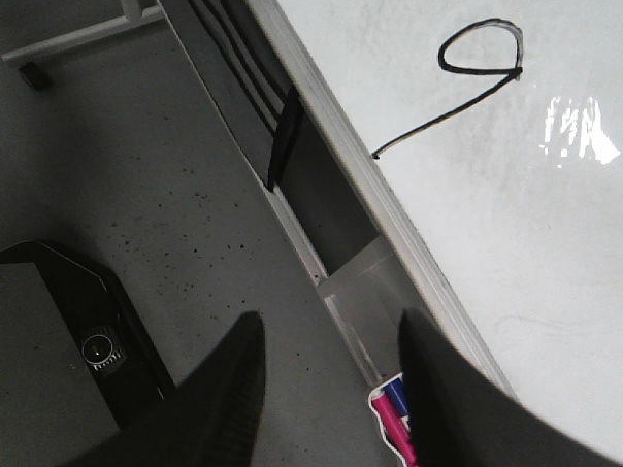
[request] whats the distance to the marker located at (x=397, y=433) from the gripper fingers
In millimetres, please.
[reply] Roughly 360 mm.
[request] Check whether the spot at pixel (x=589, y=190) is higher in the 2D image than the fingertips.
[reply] Yes.
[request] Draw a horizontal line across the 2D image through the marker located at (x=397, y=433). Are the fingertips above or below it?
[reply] Above.
